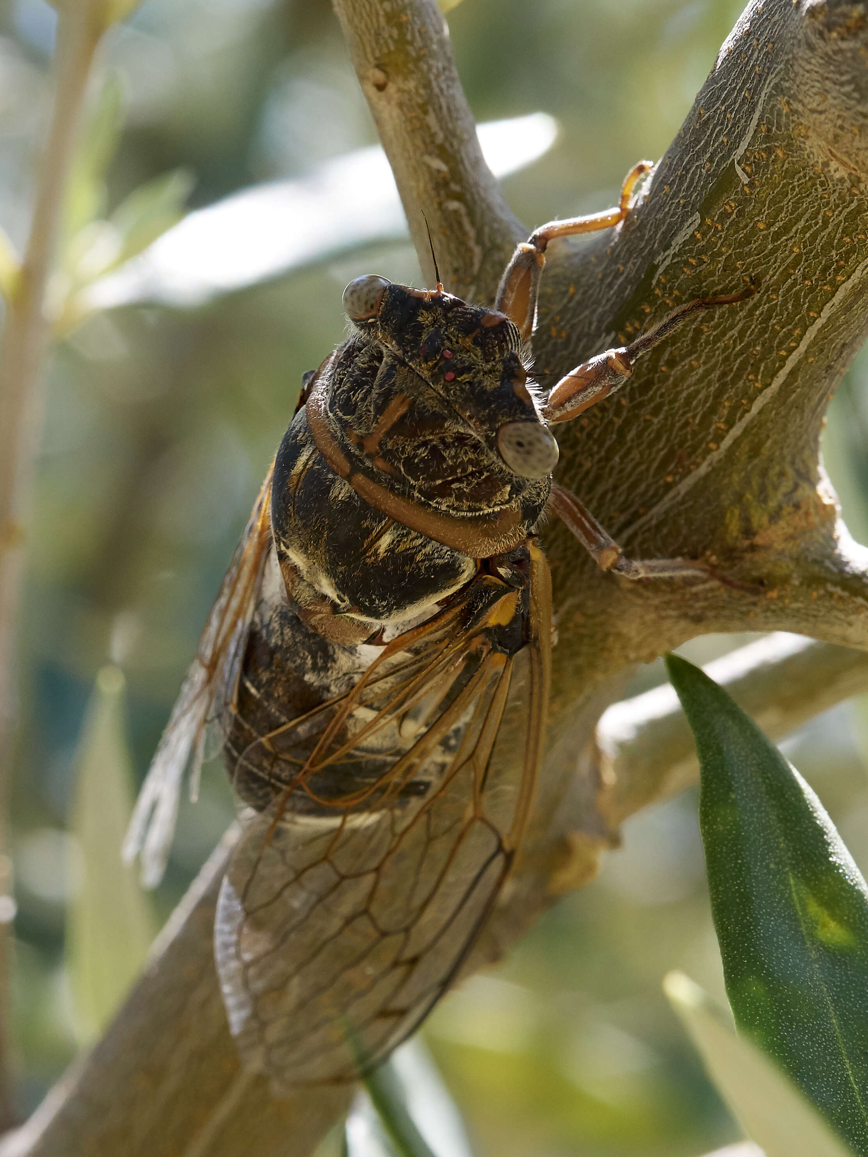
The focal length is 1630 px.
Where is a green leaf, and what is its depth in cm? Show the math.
Pixel: (104, 875)
Edges: (97, 1034), (108, 667)
Apparent size = √((108 − 97)² + (1034 − 667)²) = 367 px
Actual size ≈ 2.9 cm
Depth = focal length × actual size ÷ apparent size = 1630 × 2.9 ÷ 367 = 12.9 cm
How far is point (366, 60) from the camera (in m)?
0.09
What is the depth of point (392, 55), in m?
0.09
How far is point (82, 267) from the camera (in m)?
0.12
